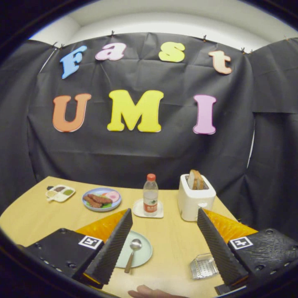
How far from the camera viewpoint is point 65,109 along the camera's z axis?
782mm

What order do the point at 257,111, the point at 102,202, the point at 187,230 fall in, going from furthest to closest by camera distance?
the point at 257,111 → the point at 102,202 → the point at 187,230

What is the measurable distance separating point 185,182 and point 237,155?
573 millimetres

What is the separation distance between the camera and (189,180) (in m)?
0.57

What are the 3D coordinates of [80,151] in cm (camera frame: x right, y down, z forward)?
(-48.1, 1.2, 84.3)

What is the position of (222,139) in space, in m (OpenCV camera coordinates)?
(0.505, -0.078, 0.823)

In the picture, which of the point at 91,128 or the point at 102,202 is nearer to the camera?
the point at 102,202

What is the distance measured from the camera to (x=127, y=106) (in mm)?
795

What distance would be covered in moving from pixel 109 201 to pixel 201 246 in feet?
1.54

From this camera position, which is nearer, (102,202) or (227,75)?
(102,202)

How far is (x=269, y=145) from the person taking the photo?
60.0cm

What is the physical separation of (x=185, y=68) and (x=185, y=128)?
498 millimetres

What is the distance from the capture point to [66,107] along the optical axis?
0.78 meters

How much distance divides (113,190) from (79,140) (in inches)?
18.06

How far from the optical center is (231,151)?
818 millimetres

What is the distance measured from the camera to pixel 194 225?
17.24 inches

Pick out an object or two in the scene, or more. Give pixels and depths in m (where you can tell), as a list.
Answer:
- bench (172, 240): 0.367 m
- toaster (195, 197): 0.425 m
- green plate (142, 252)
- wire cutlery holder (203, 266)

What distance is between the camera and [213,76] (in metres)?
0.74
